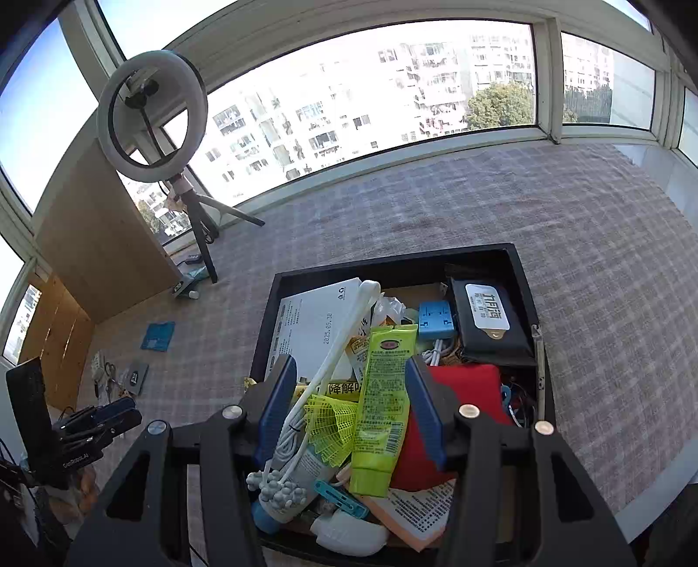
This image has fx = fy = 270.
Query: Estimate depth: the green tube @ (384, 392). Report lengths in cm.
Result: 19.9 cm.
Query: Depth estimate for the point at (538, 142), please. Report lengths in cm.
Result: 45.2 cm.
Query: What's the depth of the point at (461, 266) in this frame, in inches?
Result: 12.1 in.
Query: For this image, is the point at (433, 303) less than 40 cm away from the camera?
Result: Yep.
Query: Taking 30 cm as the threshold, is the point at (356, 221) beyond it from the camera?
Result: Yep.
